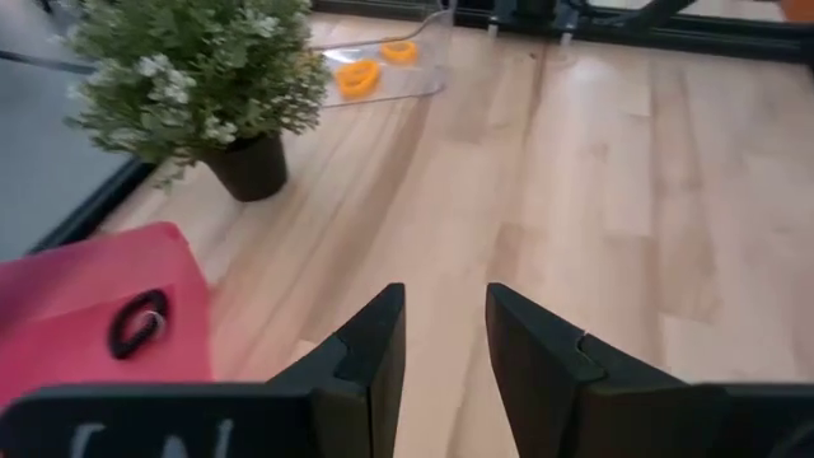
(1) If the black keychain were knocked straight sideways toward the farther of the photo's left and right edges, which edge would it head for, left or right?
A: left
B: right
Solution: B
(2) If the black keychain were slid sideways to the farther side edge of the photo, which edge would it reach, left or right?
A: right
B: left
Solution: A
